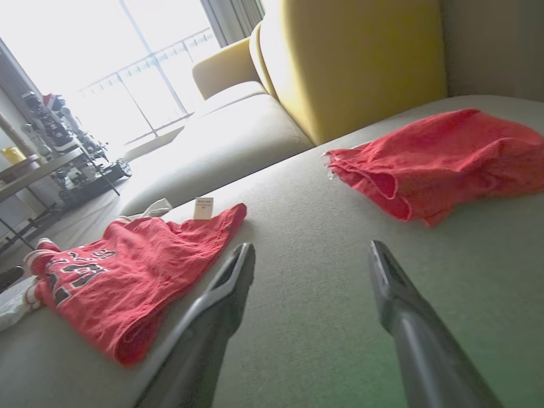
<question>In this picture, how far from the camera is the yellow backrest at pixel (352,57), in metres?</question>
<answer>0.541 metres</answer>
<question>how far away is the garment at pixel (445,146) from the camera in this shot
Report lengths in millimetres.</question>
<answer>260 millimetres</answer>
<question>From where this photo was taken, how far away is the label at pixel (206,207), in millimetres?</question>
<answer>369 millimetres</answer>
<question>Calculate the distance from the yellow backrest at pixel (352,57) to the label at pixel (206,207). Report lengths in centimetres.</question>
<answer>39.9 centimetres</answer>
